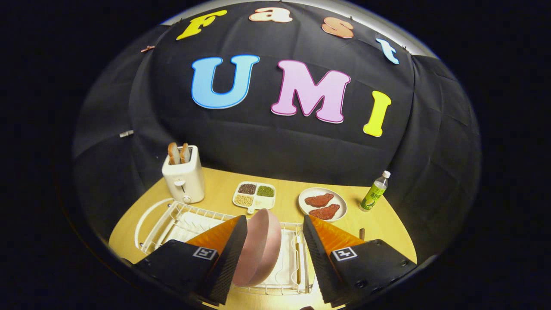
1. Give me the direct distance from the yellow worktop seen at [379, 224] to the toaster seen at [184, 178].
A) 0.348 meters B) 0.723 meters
B
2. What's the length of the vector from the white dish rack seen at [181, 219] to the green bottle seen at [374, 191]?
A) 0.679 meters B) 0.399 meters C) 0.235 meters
A
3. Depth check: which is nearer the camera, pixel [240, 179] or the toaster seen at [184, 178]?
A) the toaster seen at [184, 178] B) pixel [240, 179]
A
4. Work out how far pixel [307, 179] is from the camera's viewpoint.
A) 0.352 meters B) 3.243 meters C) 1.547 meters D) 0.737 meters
D
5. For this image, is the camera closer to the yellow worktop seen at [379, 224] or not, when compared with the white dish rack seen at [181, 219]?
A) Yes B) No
B
